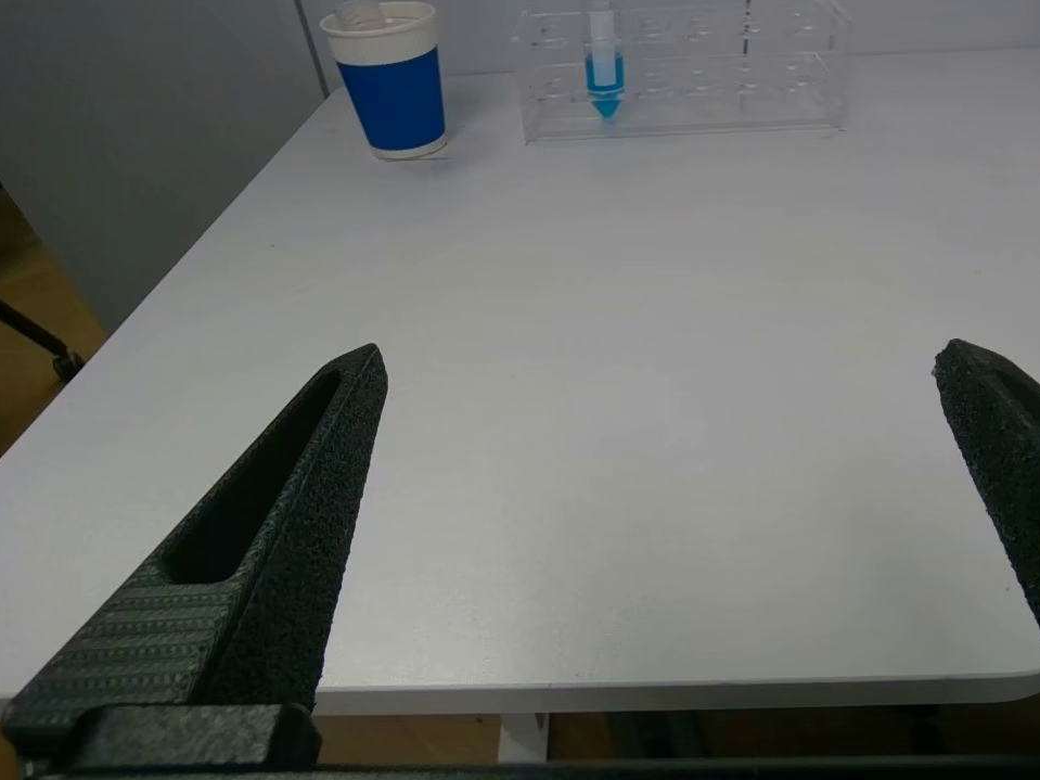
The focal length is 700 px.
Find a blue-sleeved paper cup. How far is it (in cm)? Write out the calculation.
Pixel: (387, 56)
Edges: (349, 92), (438, 69)
Size in pixels = √((438 - 349)² + (92 - 69)²) = 92 px
True size ≈ 6.4 cm
Depth = focal length × true size / size in pixels = 700 × 6.4 / 92 = 48.7 cm
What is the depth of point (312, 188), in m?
0.493
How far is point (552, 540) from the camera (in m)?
0.257
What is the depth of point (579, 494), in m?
0.272
